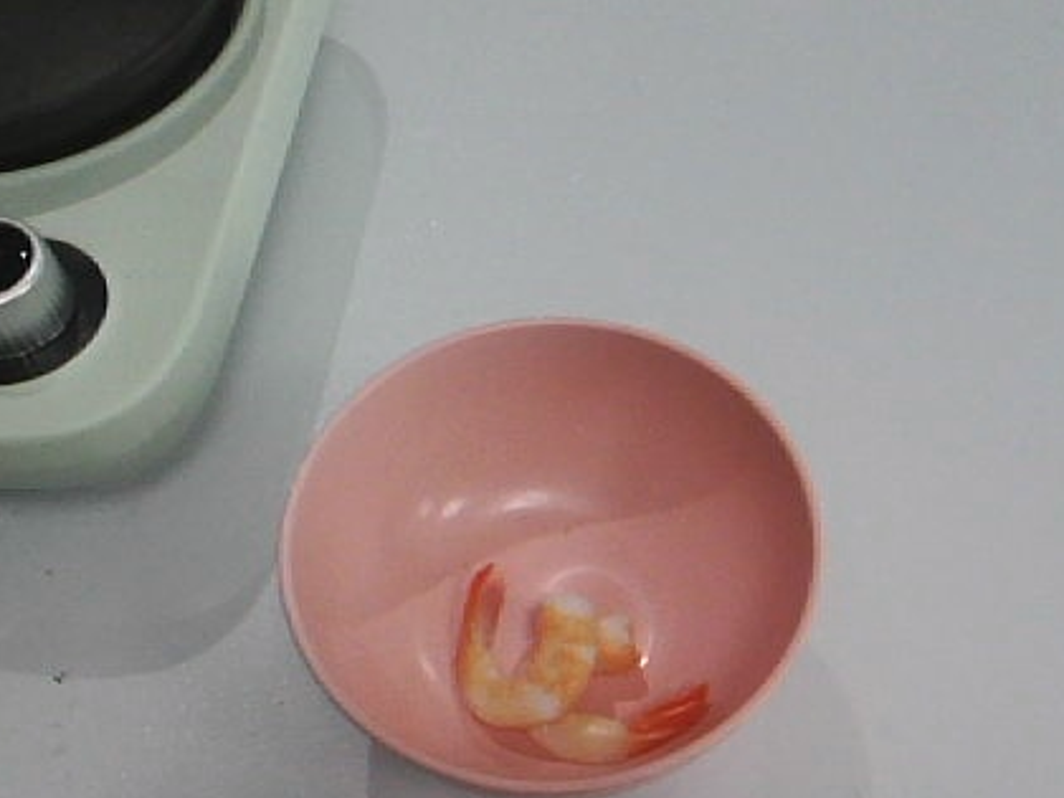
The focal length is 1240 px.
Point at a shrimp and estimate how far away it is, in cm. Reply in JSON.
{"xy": [581, 735], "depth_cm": 32.5}
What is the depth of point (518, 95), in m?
0.463
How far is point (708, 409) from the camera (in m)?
0.336
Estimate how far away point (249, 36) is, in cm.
39.0
